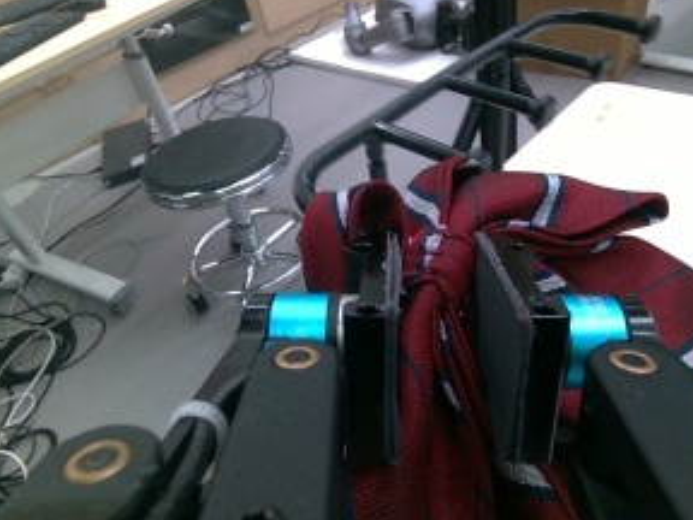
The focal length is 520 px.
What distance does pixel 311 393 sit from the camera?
0.06 metres

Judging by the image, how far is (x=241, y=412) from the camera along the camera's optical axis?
0.06m

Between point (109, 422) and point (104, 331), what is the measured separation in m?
0.30

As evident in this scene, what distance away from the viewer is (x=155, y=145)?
2088 millimetres

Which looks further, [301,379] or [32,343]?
[32,343]

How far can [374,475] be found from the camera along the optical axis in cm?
8.3

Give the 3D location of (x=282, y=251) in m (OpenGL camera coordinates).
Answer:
(-0.163, 0.022, -1.382)

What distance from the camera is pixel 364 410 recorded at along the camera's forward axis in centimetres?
8.0

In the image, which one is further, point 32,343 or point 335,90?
point 335,90

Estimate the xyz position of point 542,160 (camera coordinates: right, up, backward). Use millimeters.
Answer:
(197, 100, -510)

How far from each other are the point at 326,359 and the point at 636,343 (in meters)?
0.04

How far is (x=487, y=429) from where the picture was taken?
9.0 centimetres

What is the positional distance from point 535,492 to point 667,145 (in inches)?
19.11

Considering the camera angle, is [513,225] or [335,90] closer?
[513,225]

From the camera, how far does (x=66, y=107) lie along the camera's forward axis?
5.118ft

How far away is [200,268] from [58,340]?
394 mm

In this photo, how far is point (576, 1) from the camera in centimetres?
169.0
